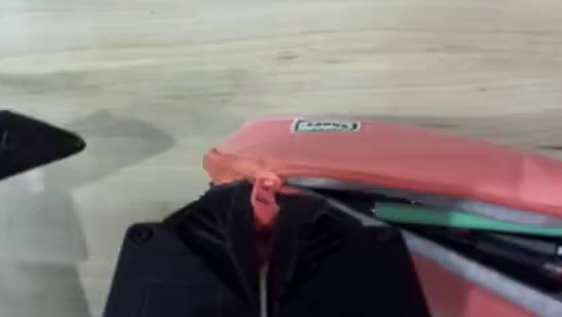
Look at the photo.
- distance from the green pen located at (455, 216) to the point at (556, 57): 15 cm
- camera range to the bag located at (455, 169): 21 cm
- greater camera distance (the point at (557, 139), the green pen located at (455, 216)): The point at (557, 139)
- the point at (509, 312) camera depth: 20 cm
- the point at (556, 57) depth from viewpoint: 29 cm
